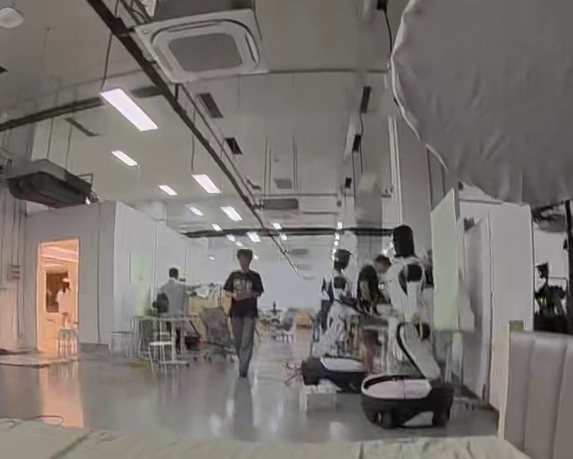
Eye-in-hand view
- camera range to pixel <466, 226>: 4.41 meters
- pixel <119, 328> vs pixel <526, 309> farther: pixel <119, 328>
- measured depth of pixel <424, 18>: 1.15 meters
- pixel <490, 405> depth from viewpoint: 3.14 meters
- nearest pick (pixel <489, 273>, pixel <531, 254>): pixel <531, 254>
